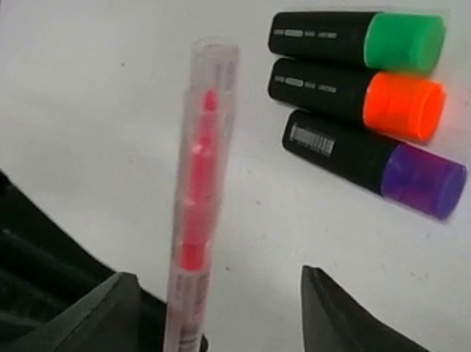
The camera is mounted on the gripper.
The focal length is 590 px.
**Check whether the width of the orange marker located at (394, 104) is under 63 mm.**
Yes

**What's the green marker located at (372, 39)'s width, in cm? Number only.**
2.5

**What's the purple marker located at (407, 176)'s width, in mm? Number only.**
24

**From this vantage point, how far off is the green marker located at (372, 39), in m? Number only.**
0.275

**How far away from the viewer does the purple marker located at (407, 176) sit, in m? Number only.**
0.260

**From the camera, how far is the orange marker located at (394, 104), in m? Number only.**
0.266

